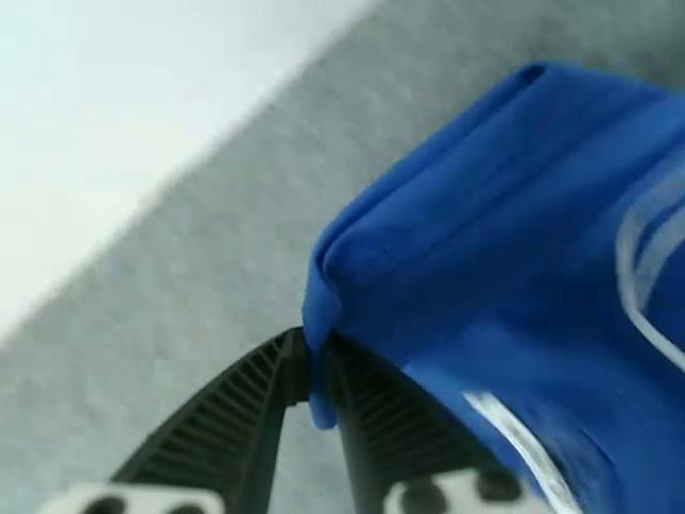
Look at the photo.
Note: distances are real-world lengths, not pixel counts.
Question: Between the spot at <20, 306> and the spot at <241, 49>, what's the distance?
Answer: roughly 258 mm

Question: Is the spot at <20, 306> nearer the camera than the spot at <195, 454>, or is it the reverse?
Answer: the spot at <195, 454>

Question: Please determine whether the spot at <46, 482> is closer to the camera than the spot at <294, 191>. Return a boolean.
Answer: false

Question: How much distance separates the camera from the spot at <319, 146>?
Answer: roughly 281 mm

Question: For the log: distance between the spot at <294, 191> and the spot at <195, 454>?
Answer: roughly 211 mm

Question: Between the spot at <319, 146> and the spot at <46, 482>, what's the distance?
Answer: roughly 296 mm

